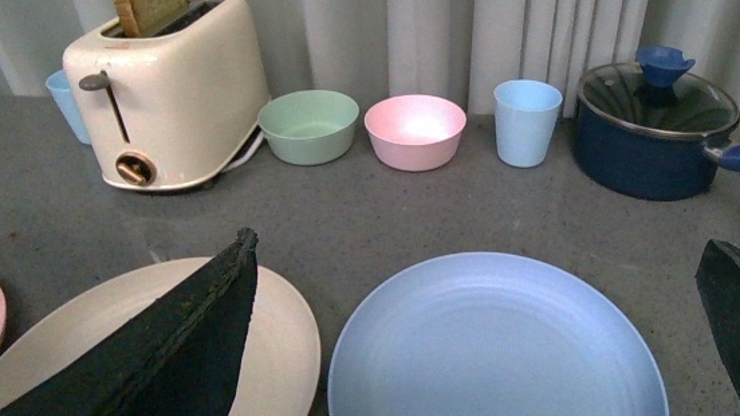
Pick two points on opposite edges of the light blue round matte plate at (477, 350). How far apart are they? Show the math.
Physical size ≈ 22.2 cm
Edges: (334, 351), (649, 351)
Apparent size = 649 − 334 = 315 px
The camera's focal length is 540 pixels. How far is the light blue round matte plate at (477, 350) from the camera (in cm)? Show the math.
Depth = focal length × physical size / apparent size = 540 × 22.2 / 315 = 38.1 cm
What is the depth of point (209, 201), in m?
0.557
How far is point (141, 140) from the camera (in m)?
0.513
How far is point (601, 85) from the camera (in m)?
0.606
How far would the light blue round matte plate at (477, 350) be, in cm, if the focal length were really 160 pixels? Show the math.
Depth = focal length × physical size / apparent size = 160 × 22.2 / 315 = 11.3 cm
